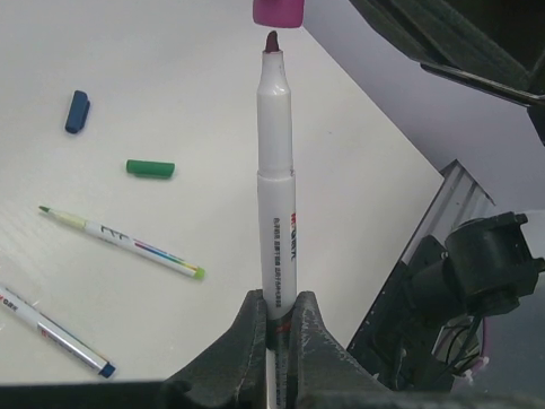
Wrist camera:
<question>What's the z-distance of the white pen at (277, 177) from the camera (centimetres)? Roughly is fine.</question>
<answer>11 centimetres</answer>
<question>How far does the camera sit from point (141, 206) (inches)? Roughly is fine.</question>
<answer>15 inches</answer>
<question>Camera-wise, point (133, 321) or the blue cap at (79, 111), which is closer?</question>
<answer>Point (133, 321)</answer>
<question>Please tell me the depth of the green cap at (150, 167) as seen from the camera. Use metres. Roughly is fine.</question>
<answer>0.41 metres</answer>
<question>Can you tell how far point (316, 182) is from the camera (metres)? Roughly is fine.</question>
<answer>0.52 metres</answer>
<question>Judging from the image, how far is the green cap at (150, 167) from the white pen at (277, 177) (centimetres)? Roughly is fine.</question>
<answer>32 centimetres</answer>
